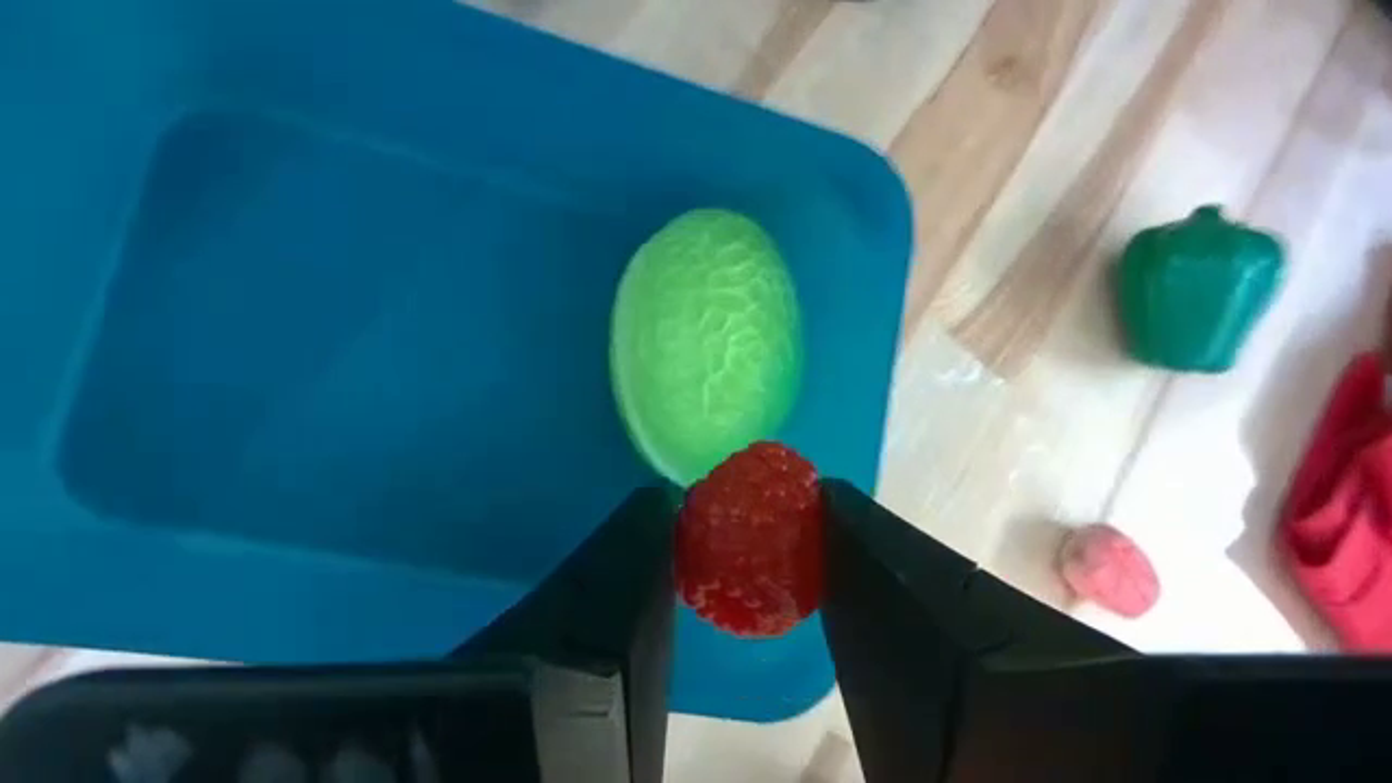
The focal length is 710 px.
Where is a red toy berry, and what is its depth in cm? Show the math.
Position in the image: (751, 512)
Edge pixels: (749, 446), (749, 636)
Span in the image = 636 - 446 = 190 px
Actual span: about 2.6 cm
Depth = focal length * actual span / span in the image = 710 * 2.6 / 190 = 9.7 cm
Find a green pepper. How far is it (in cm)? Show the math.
Position in the image: (1201, 268)
Edge pixels: (1151, 364), (1227, 219)
Span in the image = sqrt((1227 - 1151)^2 + (364 - 219)^2) = 164 px
Actual span: about 5.2 cm
Depth = focal length * actual span / span in the image = 710 * 5.2 / 164 = 22.5 cm
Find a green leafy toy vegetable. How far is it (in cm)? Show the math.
Position in the image: (707, 325)
Edge pixels: (614, 387), (792, 292)
Span in the image = sqrt((792 - 614)^2 + (387 - 292)^2) = 202 px
Actual span: about 4.9 cm
Depth = focal length * actual span / span in the image = 710 * 4.9 / 202 = 17.2 cm
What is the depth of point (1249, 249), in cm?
22.4
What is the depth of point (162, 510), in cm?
16.8
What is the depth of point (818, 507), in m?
0.099
